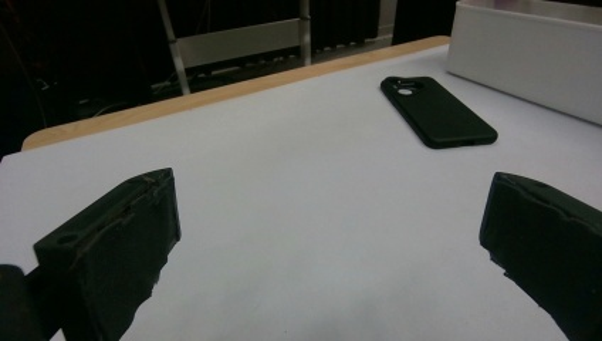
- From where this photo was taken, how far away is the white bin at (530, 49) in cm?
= 36.1
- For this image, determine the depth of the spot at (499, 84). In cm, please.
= 40.6
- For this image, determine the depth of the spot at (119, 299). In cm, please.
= 6.4
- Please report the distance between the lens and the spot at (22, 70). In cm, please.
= 105.1
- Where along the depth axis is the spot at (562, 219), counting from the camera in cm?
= 6.6
